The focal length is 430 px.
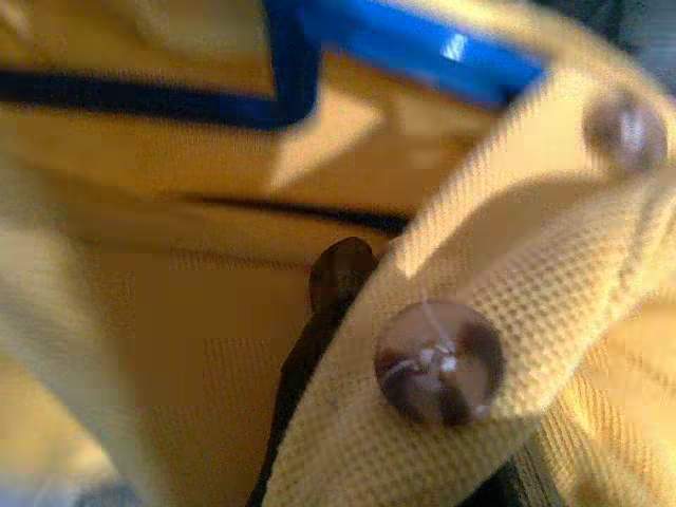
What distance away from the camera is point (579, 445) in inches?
2.53

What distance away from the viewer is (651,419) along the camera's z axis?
0.070 meters

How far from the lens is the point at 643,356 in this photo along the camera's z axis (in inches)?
2.85

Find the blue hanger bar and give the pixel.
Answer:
[423, 53]

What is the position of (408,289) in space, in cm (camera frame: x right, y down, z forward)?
(1.0, 0.6, 6.3)

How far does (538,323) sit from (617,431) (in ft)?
0.089

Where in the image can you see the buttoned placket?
[437,364]

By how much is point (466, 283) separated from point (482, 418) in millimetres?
18

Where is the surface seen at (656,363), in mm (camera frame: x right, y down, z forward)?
(55, 20, 73)

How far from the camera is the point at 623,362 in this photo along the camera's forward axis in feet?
0.231

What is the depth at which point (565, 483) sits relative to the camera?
6.2cm

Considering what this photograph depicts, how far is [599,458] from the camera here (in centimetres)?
6.3

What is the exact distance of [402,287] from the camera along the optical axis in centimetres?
6.4

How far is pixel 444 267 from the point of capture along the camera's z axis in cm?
6.3

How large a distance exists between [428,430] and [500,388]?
0.011 m
